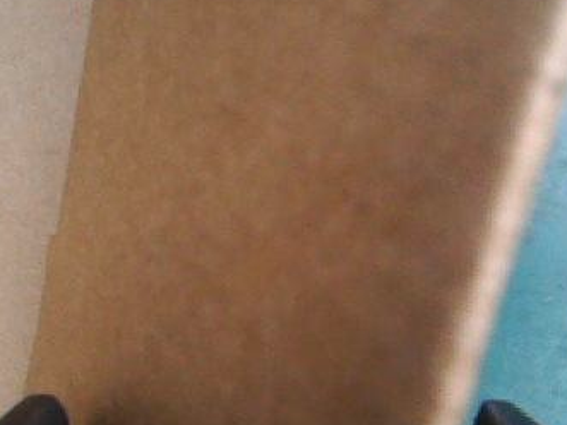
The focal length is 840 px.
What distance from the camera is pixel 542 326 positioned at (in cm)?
16.9

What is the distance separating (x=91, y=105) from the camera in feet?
0.506

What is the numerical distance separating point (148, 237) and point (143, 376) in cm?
2.0

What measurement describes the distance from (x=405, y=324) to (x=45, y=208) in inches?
4.68

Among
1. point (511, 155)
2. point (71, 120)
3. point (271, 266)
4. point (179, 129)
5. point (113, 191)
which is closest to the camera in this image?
point (511, 155)

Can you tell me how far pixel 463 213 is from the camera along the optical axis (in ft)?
0.228

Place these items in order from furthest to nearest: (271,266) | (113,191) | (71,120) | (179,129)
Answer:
(71,120) → (113,191) → (179,129) → (271,266)

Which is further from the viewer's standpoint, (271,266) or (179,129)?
(179,129)

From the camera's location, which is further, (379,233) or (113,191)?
(113,191)

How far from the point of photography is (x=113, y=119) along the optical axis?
141mm

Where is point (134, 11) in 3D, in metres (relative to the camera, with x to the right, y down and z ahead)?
(-0.024, -0.032, 0.137)

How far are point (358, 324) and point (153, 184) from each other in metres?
0.052

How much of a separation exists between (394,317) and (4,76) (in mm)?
123

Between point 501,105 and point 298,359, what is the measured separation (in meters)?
0.034

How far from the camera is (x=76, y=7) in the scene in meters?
0.167

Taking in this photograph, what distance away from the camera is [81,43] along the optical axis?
0.553ft

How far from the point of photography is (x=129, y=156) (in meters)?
0.132

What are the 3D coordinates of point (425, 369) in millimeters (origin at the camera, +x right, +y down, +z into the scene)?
(12, 13, 71)

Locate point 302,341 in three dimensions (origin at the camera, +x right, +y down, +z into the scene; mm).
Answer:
(2, 13, 85)

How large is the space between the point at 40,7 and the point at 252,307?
3.98 inches

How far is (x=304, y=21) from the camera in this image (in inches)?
3.53

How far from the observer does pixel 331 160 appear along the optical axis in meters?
0.084
